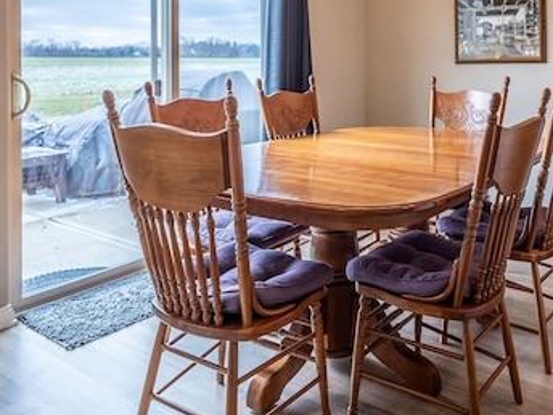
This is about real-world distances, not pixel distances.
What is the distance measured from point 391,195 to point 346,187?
0.52 ft

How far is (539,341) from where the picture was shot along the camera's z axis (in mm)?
2403

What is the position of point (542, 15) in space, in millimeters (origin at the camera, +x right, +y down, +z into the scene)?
(1734, -1252, 3648)

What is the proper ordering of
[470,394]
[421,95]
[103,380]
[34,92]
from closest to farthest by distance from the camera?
1. [470,394]
2. [103,380]
3. [34,92]
4. [421,95]

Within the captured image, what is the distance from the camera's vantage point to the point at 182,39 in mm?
3465

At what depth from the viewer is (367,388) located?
2.14 m

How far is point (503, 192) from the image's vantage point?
5.22 ft

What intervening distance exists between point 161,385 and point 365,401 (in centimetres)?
72

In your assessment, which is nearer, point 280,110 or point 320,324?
point 320,324

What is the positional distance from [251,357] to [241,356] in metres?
0.04

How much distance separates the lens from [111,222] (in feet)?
11.2

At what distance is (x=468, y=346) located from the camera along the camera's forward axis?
172 centimetres

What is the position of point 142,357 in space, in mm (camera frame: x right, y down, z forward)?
(-506, 574, 2483)

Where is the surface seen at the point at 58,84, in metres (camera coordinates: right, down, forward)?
(-1.02, -0.59, 2.97)

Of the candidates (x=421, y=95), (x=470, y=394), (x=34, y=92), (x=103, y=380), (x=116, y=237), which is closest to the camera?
(x=470, y=394)

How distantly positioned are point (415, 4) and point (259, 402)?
332 centimetres

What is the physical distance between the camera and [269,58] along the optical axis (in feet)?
12.5

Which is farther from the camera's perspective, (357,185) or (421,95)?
(421,95)

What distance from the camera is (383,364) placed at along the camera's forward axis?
221 cm

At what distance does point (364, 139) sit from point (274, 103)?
0.56 metres

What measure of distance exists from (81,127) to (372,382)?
1948mm

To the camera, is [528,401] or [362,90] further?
[362,90]

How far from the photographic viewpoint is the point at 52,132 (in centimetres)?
301
